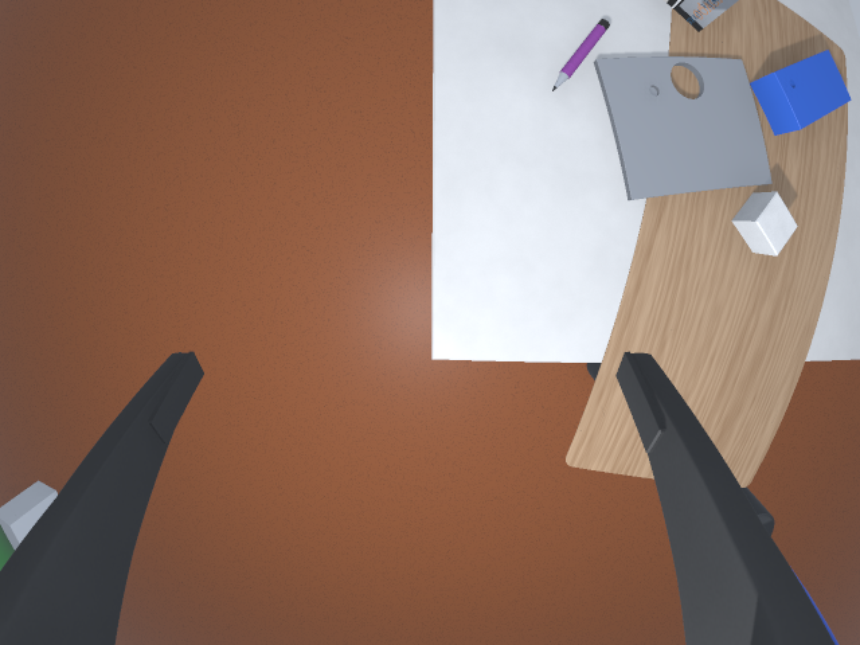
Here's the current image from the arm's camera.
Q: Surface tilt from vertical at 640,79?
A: 90°
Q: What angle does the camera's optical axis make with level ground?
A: 76°
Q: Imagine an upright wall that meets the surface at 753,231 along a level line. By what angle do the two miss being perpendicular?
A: 89°
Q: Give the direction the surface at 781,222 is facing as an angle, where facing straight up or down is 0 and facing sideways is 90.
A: 0°
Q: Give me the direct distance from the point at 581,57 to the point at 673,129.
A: 4 in
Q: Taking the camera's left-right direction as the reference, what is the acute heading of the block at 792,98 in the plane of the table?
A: 30°
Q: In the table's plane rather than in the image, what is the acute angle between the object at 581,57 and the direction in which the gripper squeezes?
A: 54°
